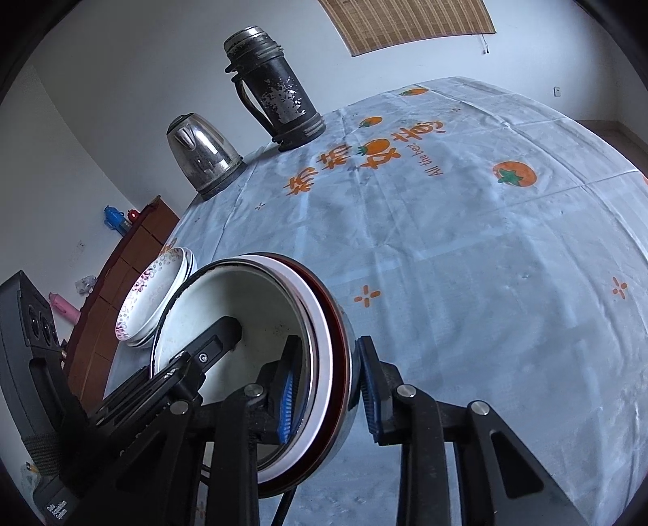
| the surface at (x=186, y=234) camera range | 0.514 meters |
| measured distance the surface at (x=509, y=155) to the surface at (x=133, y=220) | 2.760 meters |
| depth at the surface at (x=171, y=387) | 0.080 meters |
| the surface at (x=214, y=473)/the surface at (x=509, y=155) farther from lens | the surface at (x=509, y=155) |
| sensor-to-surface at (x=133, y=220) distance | 1.890 meters |
